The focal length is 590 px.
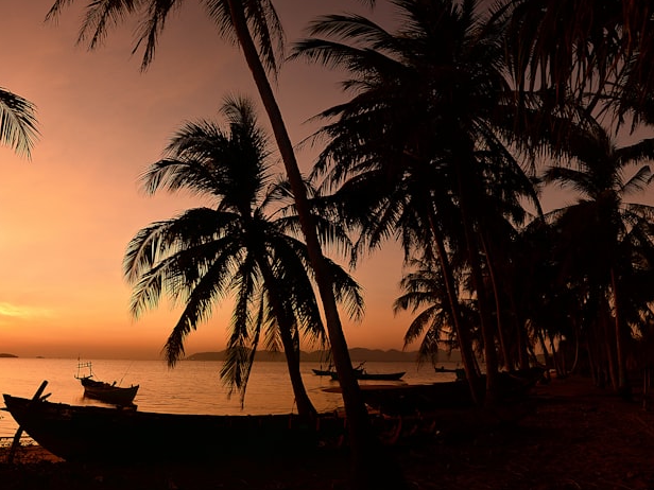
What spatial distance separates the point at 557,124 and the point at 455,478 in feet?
22.5

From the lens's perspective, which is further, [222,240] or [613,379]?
[613,379]

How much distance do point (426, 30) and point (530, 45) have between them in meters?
9.95

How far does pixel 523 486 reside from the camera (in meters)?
9.19

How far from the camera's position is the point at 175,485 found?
375 inches

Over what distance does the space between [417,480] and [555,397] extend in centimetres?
1499

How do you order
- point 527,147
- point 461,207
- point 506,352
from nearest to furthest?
1. point 527,147
2. point 461,207
3. point 506,352

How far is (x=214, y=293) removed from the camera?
15020mm

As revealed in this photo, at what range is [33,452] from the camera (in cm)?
1421

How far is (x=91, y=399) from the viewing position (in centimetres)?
4777

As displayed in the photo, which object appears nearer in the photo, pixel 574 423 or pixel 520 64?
pixel 520 64

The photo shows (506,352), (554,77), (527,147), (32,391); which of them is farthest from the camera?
(32,391)

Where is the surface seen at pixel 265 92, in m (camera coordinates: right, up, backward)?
(-0.97, 2.41, -9.25)

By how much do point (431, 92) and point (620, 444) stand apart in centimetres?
870

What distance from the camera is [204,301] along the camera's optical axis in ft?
48.8

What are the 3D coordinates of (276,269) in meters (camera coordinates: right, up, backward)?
(-1.31, -0.65, -15.17)

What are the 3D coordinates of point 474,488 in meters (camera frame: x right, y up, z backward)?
(2.30, -3.81, -9.20)

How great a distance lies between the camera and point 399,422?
12.1 meters

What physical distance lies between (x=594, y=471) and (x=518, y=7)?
8.27 meters

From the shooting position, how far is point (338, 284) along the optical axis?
601 inches

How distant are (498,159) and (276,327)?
730cm

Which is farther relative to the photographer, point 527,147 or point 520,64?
point 527,147

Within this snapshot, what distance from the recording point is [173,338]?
14.6m
